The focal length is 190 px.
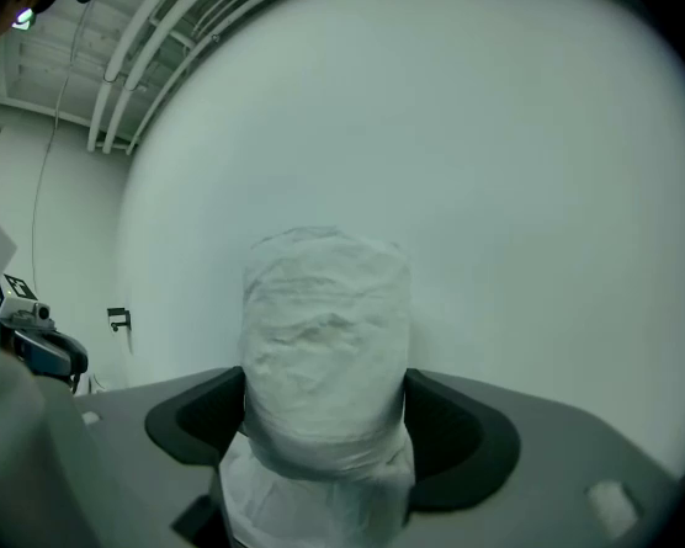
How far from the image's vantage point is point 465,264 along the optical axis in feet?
0.472

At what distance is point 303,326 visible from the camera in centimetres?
6.6

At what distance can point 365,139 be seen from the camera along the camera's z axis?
182 millimetres

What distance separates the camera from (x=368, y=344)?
0.070 metres

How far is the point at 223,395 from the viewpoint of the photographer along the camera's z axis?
2.21 inches

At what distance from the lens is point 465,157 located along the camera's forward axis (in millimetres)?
144

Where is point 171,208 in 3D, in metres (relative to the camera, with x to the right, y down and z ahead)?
(-0.437, -0.174, 0.356)

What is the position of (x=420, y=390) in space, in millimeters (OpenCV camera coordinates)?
(31, 44, 63)

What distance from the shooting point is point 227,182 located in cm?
26.7

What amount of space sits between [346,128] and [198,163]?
0.365 metres

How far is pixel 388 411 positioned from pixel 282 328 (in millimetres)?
56

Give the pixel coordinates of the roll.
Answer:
[327, 336]

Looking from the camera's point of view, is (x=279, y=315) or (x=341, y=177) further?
(x=341, y=177)

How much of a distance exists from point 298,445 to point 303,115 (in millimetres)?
338

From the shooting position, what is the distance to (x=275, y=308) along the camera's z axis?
7.0 cm

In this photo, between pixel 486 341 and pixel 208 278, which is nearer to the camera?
pixel 486 341

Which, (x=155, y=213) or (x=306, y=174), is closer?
(x=306, y=174)

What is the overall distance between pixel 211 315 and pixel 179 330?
0.487 ft
